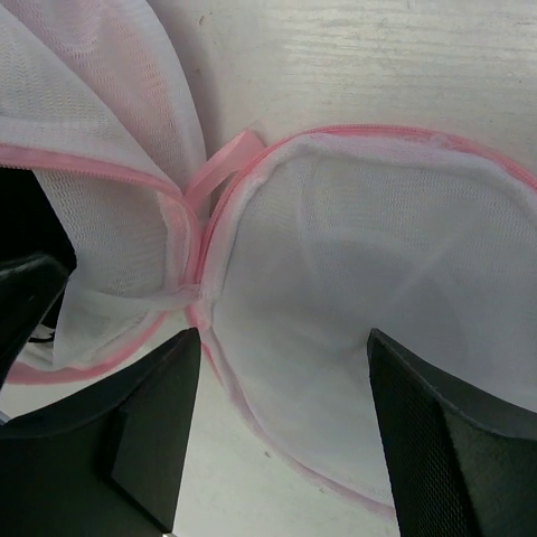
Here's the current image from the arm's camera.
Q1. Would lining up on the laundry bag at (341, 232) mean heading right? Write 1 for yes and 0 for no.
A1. 1

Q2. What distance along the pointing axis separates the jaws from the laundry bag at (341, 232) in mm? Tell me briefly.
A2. 31 mm more.

